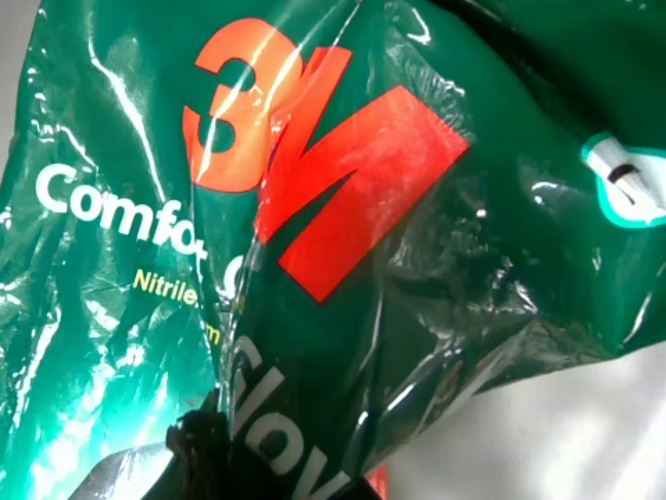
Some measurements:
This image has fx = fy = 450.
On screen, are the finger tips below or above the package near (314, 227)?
below
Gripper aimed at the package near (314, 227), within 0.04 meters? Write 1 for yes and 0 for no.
1
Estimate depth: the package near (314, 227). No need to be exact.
0.12 meters
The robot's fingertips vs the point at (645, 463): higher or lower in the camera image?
higher
